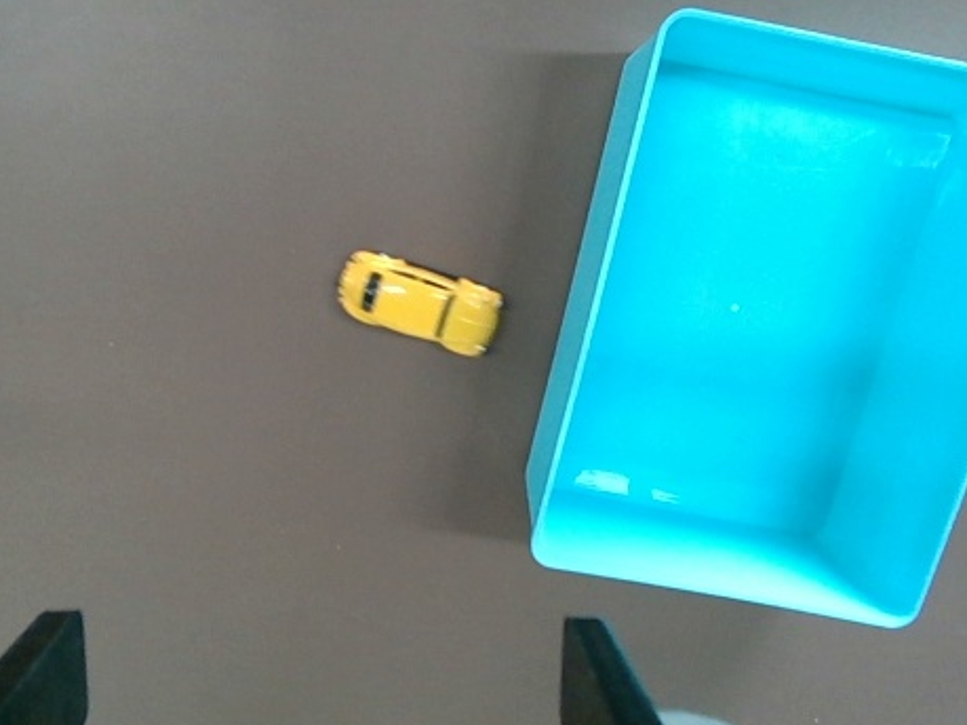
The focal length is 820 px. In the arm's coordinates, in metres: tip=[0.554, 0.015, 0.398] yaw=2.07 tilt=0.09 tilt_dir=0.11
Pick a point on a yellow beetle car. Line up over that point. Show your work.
Yellow beetle car: at (395, 294)
Spot straight below the gripper: (382, 314)
Offset right in the picture ≈ 0.009 m
Offset up in the picture ≈ 0.014 m
Picture right, in the arm's axes = (cos(yaw), sin(yaw)) = (cos(2.07), sin(2.07)) = (-0.479, 0.878)
Picture up, in the arm's axes = (-sin(yaw), cos(yaw)) = (-0.878, -0.479)
Move = offset right × picture right + offset up × picture up = 0.009 × (-0.479, 0.878) + 0.014 × (-0.878, -0.479) = (-0.017, 0.001) m
Goal = tip + move = (0.554, 0.015) + (-0.017, 0.001) = (0.537, 0.016) m
Length of the move = √((-0.017)² + 0.001²) = 0.017 m
Lined up before the move (within 0.02 m)? 0.017 < 0.02, so yes
